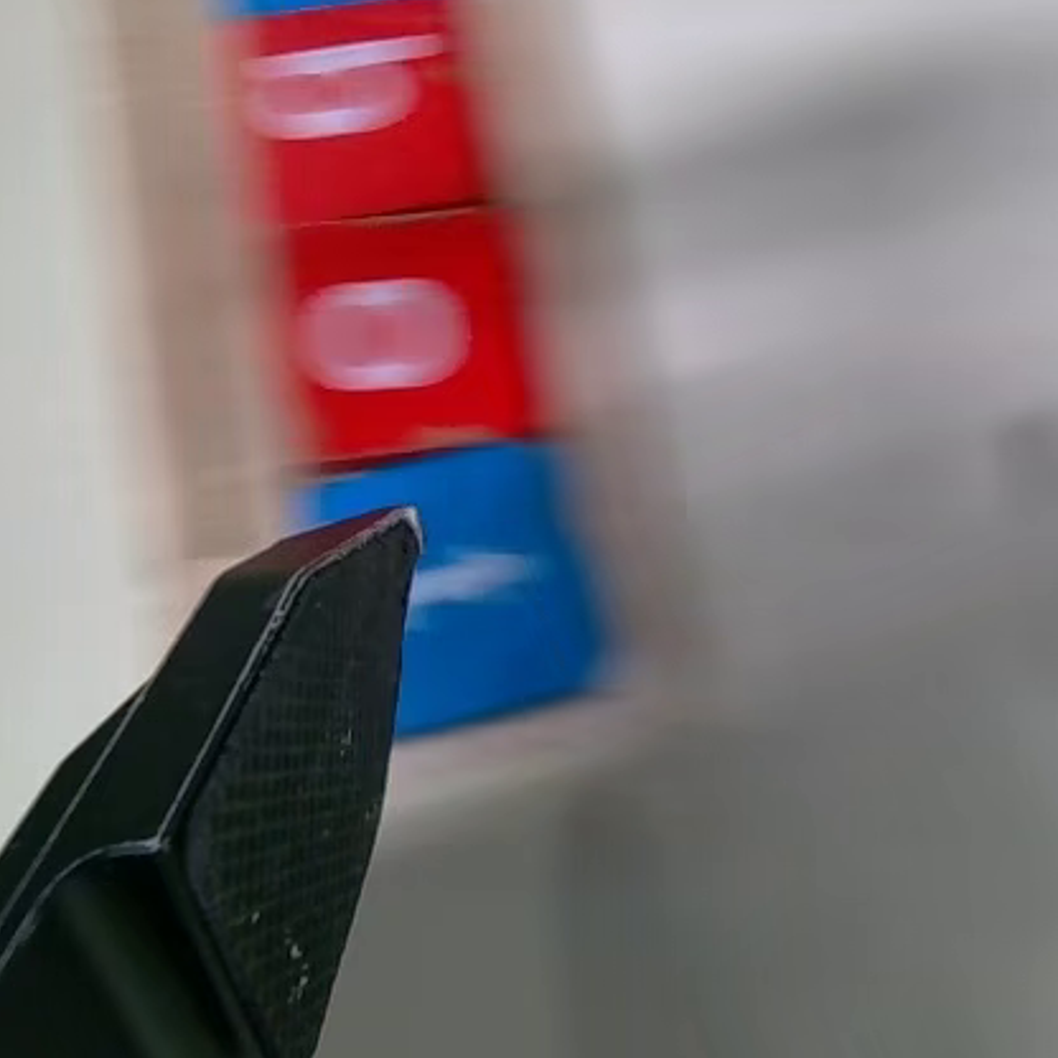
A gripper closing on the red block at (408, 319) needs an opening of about 3.0 centimeters.
